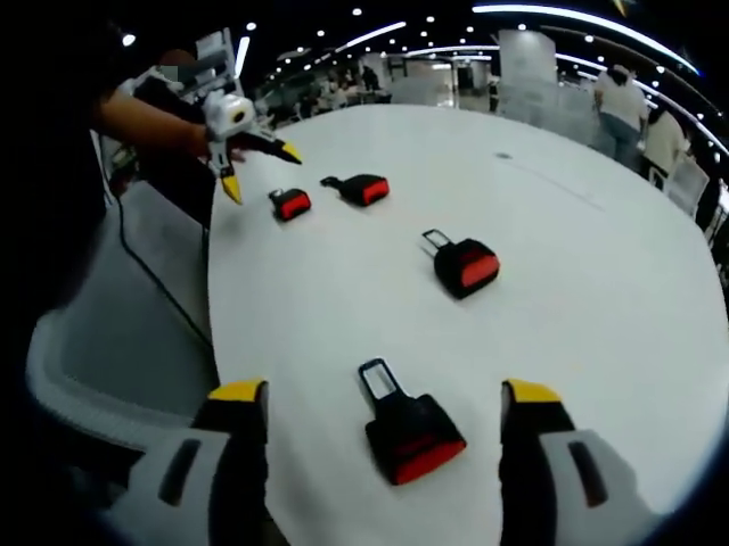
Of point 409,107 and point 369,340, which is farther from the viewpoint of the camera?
point 409,107

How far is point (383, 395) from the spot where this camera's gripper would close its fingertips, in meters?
0.039

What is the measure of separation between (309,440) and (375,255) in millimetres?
193

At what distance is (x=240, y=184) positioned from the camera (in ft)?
1.840

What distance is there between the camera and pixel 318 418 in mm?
150

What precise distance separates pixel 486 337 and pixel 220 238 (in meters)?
0.425

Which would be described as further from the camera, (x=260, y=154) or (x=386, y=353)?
(x=260, y=154)

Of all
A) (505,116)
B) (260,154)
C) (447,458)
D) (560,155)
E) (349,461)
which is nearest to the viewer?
(447,458)

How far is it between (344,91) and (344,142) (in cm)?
524.2

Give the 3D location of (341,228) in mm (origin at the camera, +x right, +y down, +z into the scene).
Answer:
(-41, -65, 308)

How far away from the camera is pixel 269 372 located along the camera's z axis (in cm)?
18.0

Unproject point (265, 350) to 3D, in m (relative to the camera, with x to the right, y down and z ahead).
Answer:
(-0.097, 0.067, 0.196)

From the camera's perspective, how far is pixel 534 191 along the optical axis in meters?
0.322

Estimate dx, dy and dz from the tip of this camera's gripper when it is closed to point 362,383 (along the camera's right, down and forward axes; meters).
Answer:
(-0.011, 0.018, 0.040)

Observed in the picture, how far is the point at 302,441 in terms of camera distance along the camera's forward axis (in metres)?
0.137

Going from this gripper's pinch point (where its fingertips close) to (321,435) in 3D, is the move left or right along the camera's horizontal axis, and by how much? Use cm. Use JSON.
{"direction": "left", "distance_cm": 4.0}

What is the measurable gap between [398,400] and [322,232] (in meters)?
0.236

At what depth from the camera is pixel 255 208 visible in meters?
0.410

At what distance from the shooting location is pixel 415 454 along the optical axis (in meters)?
0.103

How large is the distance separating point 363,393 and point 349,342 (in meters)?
0.045

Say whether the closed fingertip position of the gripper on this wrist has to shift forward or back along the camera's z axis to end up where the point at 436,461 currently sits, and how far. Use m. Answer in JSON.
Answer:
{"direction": "back", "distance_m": 0.023}

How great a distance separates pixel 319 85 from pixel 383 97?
149.0 centimetres

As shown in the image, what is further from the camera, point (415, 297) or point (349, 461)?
point (415, 297)

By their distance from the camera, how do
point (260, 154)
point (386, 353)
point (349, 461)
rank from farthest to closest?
1. point (260, 154)
2. point (386, 353)
3. point (349, 461)

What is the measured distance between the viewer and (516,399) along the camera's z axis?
0.079m

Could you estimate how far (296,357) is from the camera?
7.39 inches

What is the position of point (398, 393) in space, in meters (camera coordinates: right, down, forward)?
(0.017, 0.076, 0.143)
